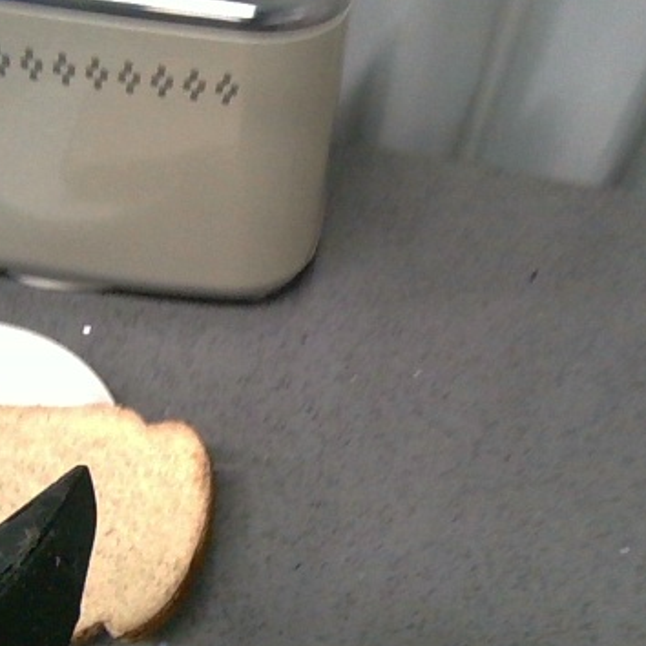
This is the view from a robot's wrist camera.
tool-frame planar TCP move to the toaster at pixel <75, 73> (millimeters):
110 to the left / 10 up
